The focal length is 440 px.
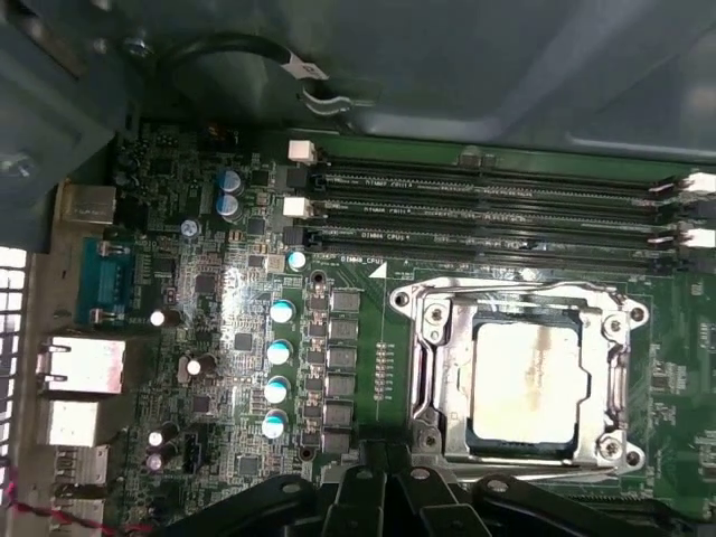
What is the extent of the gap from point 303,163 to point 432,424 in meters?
0.109

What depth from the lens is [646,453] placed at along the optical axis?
0.175 m

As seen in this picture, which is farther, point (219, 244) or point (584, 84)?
point (219, 244)

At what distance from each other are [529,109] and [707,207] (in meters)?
0.080

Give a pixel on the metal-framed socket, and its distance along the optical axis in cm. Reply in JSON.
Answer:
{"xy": [432, 369], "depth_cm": 16.8}

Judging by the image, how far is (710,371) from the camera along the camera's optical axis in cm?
17.8

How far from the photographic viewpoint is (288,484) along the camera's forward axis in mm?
106

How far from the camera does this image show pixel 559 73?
128mm

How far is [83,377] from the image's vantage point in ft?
0.454

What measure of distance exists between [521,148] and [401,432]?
0.124m

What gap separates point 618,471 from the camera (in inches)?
6.79

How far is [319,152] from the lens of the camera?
0.531 feet

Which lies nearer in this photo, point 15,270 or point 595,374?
point 15,270

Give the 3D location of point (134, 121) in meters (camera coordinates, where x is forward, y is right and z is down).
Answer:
(0.135, -0.068, -0.047)

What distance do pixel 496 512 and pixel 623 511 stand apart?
0.098 metres

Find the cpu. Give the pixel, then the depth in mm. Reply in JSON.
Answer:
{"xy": [526, 380], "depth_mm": 166}

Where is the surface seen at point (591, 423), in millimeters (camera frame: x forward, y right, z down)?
(168, 89, 57)

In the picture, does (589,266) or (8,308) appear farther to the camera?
(589,266)

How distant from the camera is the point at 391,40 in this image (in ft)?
0.398
